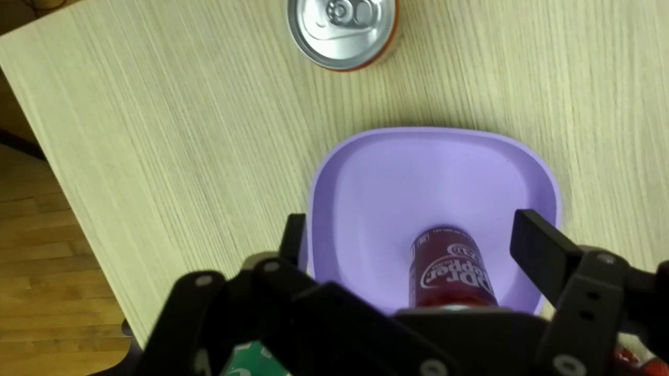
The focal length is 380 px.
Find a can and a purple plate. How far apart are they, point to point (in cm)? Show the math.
Can: pixel (345, 30), depth ≈ 18.9 cm
Purple plate: pixel (407, 180), depth ≈ 31.0 cm
Difference across the image ≈ 9.1 cm
Depth difference = 31.0 - 18.9 = 12.1 cm
Distance = √(difference across the image² + depth difference²) = √(9.1² + 12.1²) = 15.1 cm
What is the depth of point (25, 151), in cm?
121.6
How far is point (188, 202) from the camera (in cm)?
35.8
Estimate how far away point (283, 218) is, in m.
0.344
